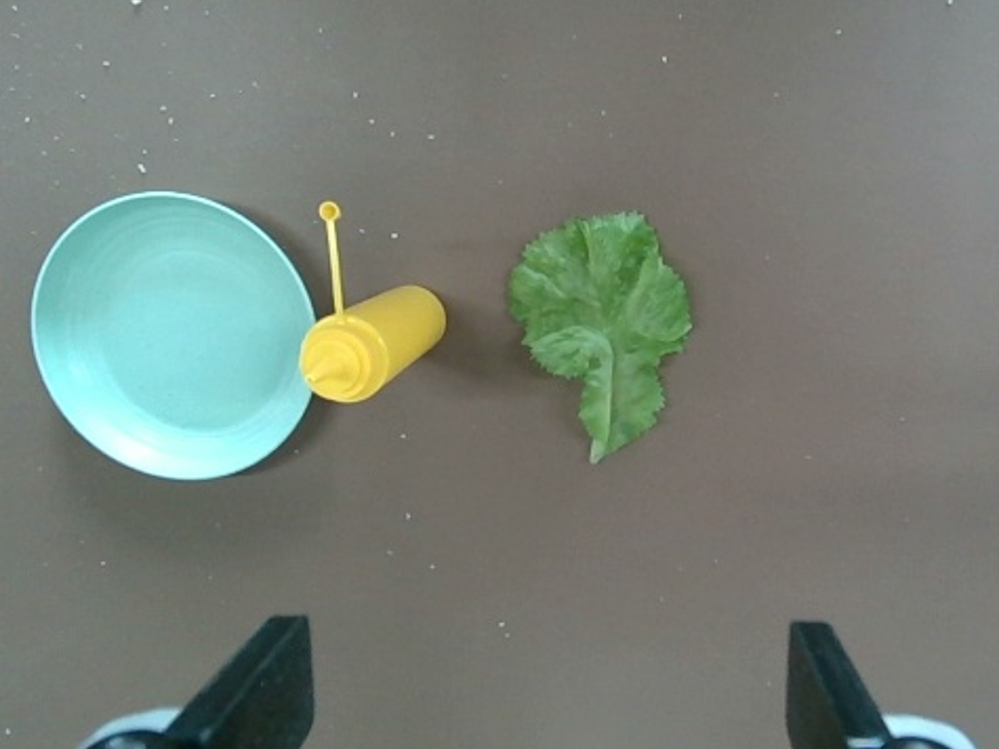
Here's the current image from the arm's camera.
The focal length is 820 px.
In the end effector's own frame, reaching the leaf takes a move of 0.01 m right, 0.04 m up and 0.39 m forward.
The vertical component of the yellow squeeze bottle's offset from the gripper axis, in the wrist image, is 0.03 m up.
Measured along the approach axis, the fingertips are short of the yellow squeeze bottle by 0.26 m.
